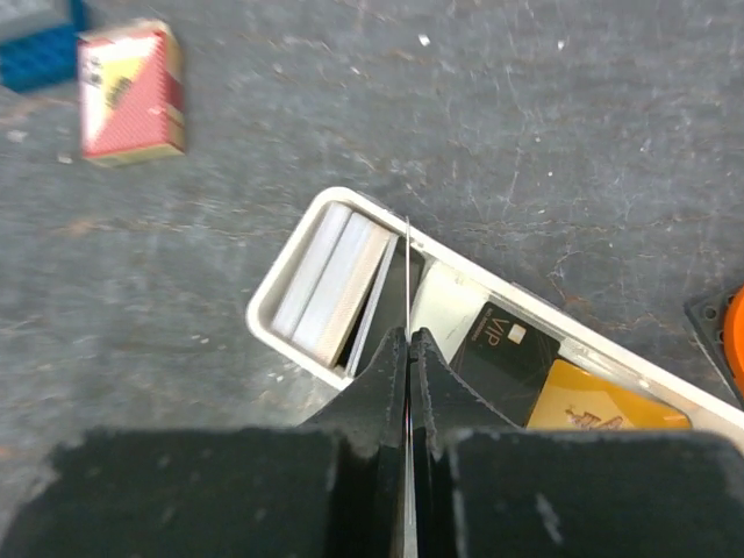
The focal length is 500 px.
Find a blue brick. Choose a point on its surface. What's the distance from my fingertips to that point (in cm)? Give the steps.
Where the fingertips would meet: at (409, 337), depth: about 15.0 cm
Blue brick: at (35, 58), depth: about 37.6 cm
Ahead = object depth - fingertip depth = 37.6 - 15.0 = 22.6 cm
Right of the fingertips: about -28.5 cm
Down from the fingertips: about -18.5 cm
Distance = sqrt(ahead^2 + right^2 + down^2) = sqrt(22.6^2 + (-28.5)^2 + (-18.5)^2) = 40.8 cm
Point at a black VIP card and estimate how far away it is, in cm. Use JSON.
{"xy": [505, 356], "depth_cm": 31.1}
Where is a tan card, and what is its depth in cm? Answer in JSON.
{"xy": [605, 407], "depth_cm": 30.3}
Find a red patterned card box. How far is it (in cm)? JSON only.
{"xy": [133, 91], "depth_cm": 36.2}
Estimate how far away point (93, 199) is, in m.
0.375
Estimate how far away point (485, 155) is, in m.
0.350
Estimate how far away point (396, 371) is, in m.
0.107
